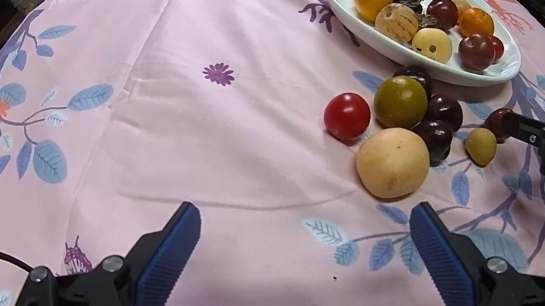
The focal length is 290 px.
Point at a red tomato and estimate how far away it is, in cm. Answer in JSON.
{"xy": [347, 113], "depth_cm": 18.5}
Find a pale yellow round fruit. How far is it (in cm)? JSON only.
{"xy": [393, 162], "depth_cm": 15.7}
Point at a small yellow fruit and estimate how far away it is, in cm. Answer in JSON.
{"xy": [480, 143], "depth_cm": 19.2}
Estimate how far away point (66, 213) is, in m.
0.13
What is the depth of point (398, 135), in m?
0.17
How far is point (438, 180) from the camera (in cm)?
18.4
